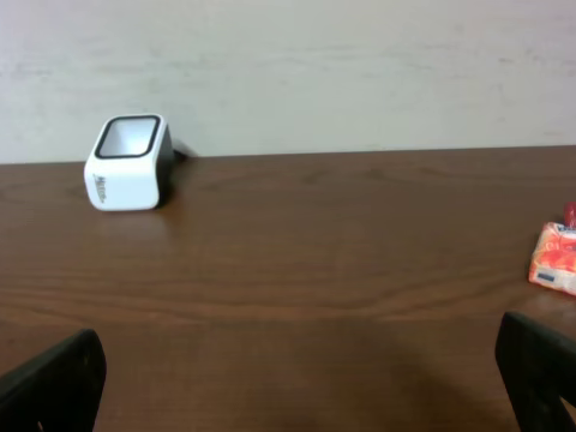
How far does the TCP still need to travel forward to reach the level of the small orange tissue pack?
Around 21.6 centimetres.
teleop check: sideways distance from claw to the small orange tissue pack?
23.9 centimetres right.
